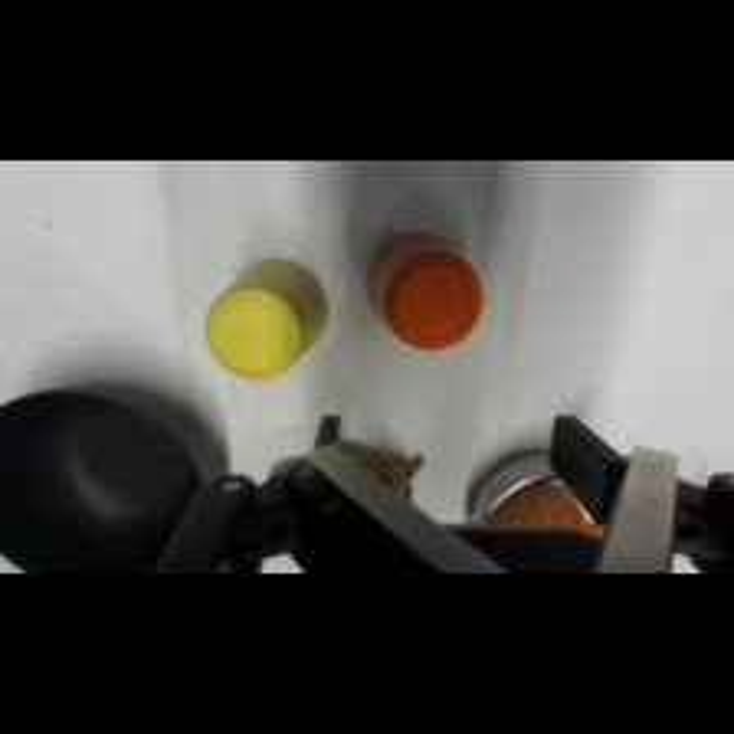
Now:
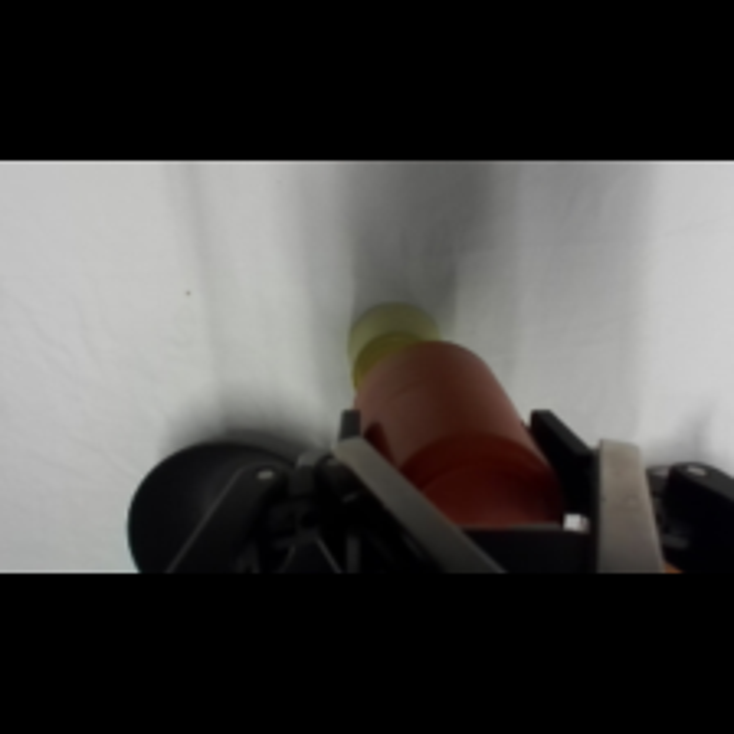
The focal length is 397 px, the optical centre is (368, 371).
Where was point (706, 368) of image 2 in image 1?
[586, 362]
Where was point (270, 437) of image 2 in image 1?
[143, 393]
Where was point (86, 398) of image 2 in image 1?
out of view
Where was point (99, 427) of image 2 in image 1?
out of view
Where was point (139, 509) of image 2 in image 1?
out of view
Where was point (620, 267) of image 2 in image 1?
[514, 250]
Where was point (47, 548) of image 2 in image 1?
out of view
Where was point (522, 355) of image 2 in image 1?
hidden
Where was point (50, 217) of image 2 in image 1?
out of view
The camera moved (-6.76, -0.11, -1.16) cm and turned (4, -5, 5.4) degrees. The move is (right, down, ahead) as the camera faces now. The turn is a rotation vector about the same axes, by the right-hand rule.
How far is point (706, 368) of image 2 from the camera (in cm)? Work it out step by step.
In image 1: (586, 362)
Lens distortion: small
Corrected for the turn = (586, 362) rotated by (-4, 5, -5.4) degrees = (633, 367)
Shift in x = 633 - 706 = -73 px
Pixels from centre = 633 - 368 = 265 px
Depth = (focal length * move right - pixels from centre * move ahead) / shift = (397 * (-6.76) - 265 * (-1.16)) / (-73) = (-2683.72 - (-307.4)) / (-73) = -2376.32 / (-73) = 32.6 cm
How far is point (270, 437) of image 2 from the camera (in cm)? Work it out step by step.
In image 1: (143, 393)
Lens distortion: small
Corrected for the turn = (143, 393) rotated by (-4, 5, -5.4) degrees = (189, 438)
Shift in x = 189 - 270 = -81 px
Pixels from centre = 189 - 368 = -179 px
Depth = (focal length * move right - pixels from centre * move ahead) / shift = (397 * (-6.76) - (-179) * (-1.16)) / (-81) = (-2683.72 - 207.64) / (-81) = -2891.36 / (-81) = 35.7 cm
